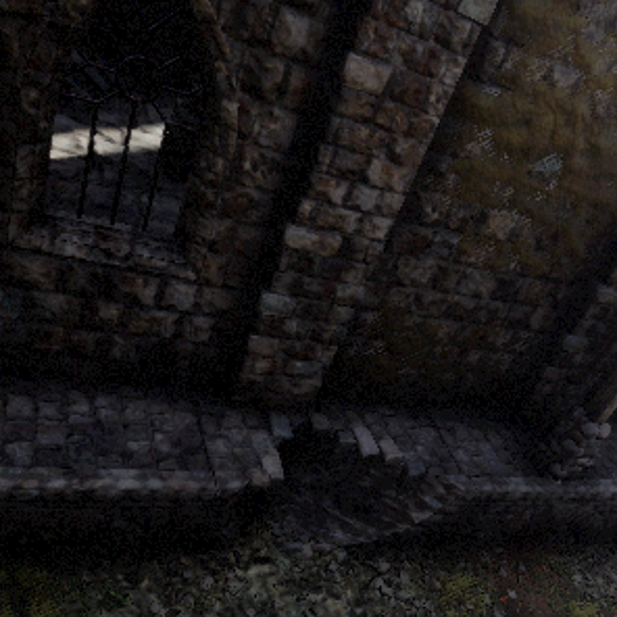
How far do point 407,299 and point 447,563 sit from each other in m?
4.14

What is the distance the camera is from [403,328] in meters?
9.97

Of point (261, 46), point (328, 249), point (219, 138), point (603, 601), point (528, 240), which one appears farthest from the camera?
point (603, 601)

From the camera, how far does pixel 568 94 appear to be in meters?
8.43

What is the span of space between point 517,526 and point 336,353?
4.21 metres

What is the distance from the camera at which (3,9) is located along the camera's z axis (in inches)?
249

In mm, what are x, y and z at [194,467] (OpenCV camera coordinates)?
(-1392, 2027, 8297)

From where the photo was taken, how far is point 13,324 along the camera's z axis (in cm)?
820

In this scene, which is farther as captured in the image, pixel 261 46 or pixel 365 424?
pixel 365 424

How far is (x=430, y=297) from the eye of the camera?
976 centimetres

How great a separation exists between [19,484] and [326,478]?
4.41 m

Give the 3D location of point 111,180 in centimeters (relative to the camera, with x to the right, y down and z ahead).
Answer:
(-333, -212, 1201)

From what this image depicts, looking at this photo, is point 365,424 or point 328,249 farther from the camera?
point 365,424

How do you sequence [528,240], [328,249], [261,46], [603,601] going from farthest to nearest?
[603,601]
[528,240]
[328,249]
[261,46]

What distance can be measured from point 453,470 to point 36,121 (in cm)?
718

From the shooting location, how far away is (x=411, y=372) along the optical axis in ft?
34.7

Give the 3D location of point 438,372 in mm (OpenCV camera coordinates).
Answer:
(2163, 1082, 10744)

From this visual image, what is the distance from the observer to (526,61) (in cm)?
800

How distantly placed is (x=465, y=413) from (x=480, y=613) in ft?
11.2

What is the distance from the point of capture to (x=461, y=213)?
9041 millimetres

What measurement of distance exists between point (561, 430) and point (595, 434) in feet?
1.82

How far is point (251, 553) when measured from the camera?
881 cm

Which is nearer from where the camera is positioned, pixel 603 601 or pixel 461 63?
pixel 461 63
